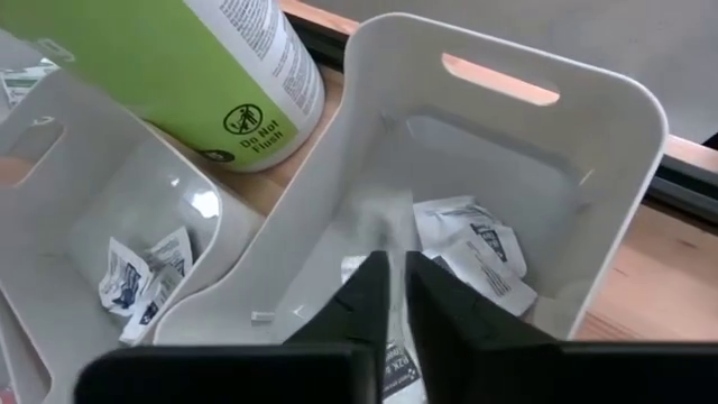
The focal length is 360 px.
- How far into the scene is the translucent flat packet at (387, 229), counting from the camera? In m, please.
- Approx. 0.20m
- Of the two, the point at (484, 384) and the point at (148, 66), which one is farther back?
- The point at (148, 66)
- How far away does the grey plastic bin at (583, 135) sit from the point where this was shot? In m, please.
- Approx. 0.17m
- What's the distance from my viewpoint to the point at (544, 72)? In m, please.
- Approx. 0.15m
